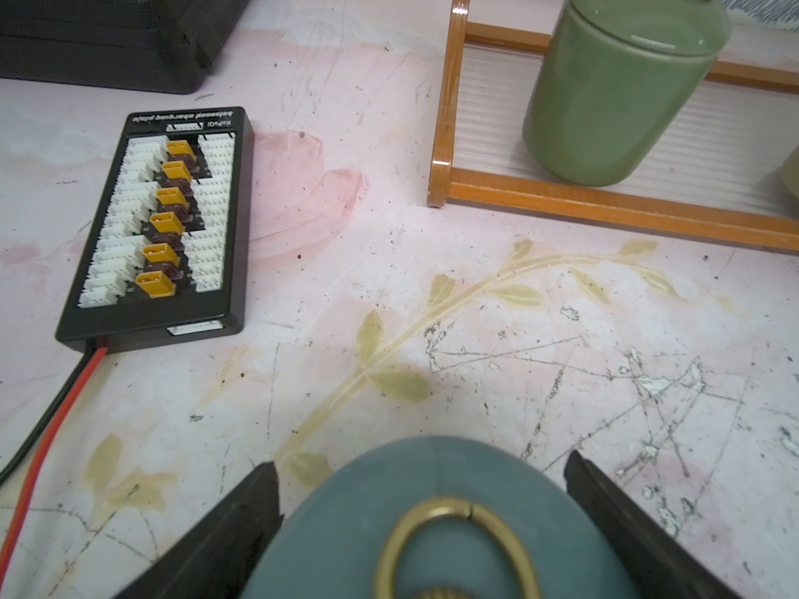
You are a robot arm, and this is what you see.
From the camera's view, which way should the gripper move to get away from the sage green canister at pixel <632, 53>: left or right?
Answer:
Left
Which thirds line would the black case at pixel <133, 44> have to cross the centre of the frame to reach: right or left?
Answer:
Right
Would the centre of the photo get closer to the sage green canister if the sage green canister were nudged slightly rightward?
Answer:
No
